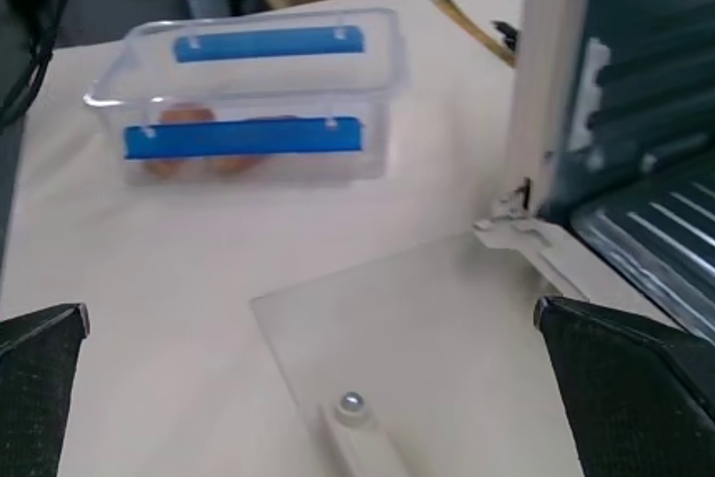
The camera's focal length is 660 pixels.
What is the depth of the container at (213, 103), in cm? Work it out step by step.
Real span ≈ 18.1 cm
Edge pixels: (98, 111), (394, 92)
Span in pixels = √((394 - 98)² + (111 - 92)²) = 297 px
Depth = focal length × real span / span in pixels = 660 × 18.1 / 297 = 40.2 cm
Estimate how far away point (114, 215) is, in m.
0.428
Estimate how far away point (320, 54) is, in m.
0.499
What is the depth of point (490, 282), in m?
0.341
